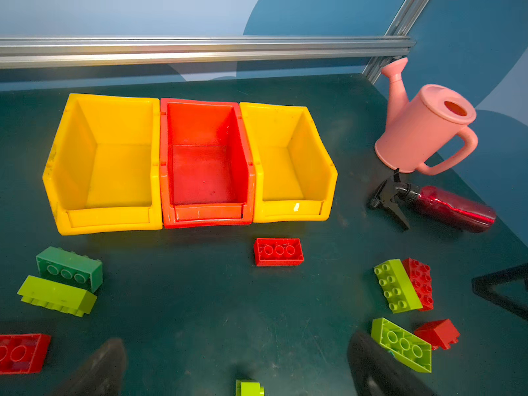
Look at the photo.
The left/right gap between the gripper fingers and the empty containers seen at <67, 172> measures 20 cm to the left.
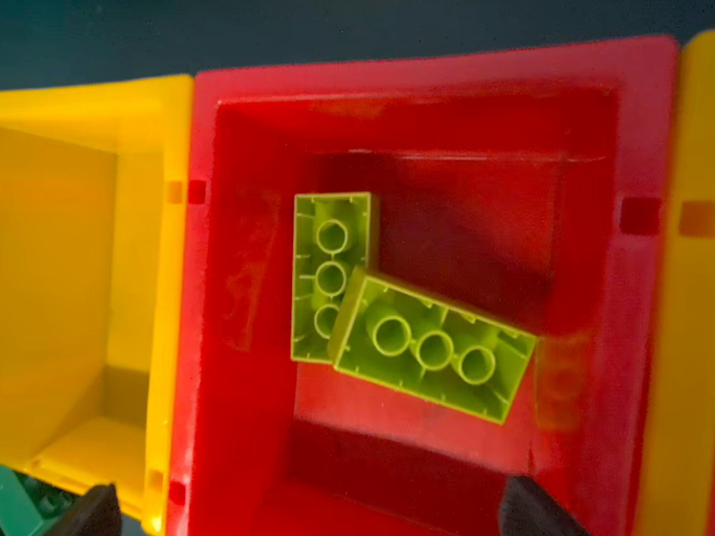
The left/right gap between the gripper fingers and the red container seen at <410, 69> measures 3 cm to the right.
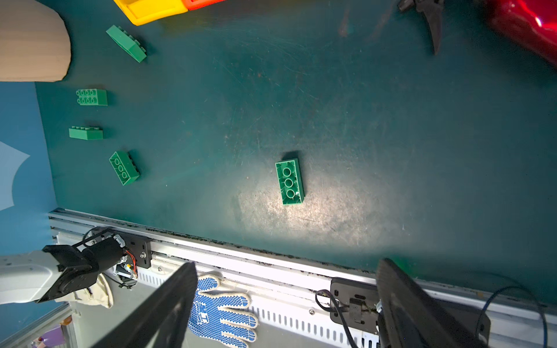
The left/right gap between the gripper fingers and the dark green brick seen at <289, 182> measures 2 cm to the right.
